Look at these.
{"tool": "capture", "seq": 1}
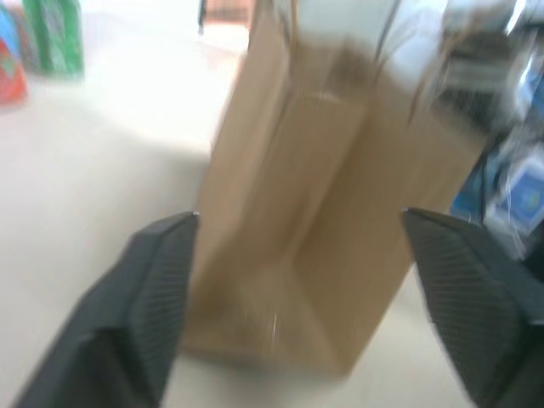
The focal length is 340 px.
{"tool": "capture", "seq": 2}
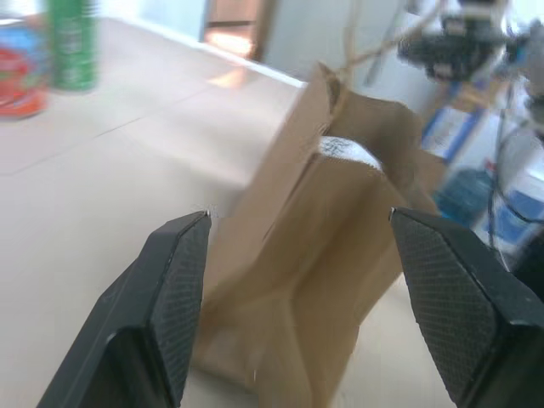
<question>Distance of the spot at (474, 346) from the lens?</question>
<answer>62 millimetres</answer>
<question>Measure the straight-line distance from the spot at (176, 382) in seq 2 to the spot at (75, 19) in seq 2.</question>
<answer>444 millimetres</answer>
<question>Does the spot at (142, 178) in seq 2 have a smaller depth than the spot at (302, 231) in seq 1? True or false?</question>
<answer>False</answer>
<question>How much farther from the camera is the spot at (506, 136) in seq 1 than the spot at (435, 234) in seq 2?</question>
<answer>137 millimetres</answer>
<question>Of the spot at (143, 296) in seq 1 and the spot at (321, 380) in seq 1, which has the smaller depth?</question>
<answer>The spot at (143, 296) in seq 1</answer>
